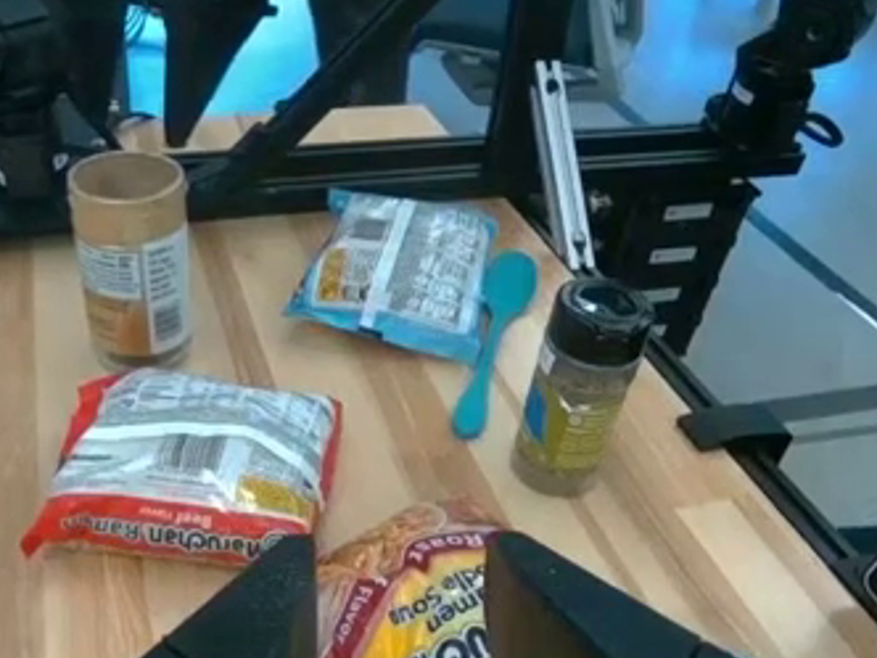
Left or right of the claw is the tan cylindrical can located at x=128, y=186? Measured against the claw, the tan cylindrical can located at x=128, y=186 lies left.
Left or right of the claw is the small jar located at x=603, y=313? Measured against the claw, the small jar located at x=603, y=313 lies right.
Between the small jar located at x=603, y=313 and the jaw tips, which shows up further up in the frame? In the frame, the small jar located at x=603, y=313 appears further up.
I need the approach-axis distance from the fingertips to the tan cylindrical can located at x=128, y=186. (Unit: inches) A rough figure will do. The approach depth from the fingertips to the tan cylindrical can located at x=128, y=186 is about 15 inches.
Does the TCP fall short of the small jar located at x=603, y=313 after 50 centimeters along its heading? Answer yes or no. No.
